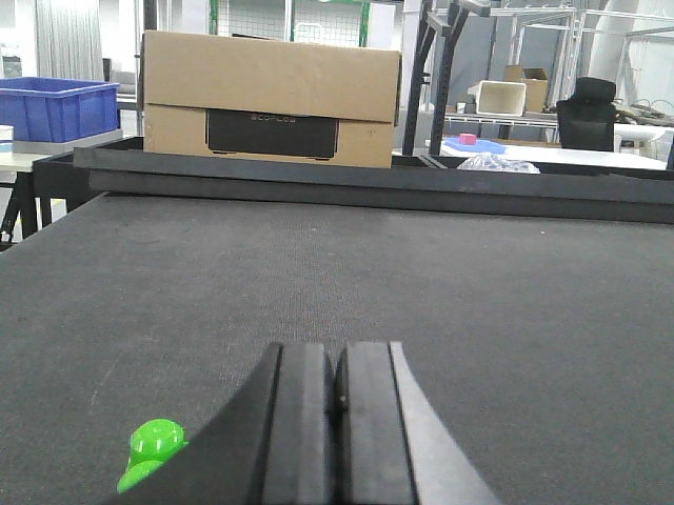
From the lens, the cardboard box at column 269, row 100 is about 93.7 centimeters away.
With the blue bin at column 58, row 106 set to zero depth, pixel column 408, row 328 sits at -92.3 centimeters.
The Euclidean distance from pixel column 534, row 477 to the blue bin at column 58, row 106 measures 148.7 centimeters.
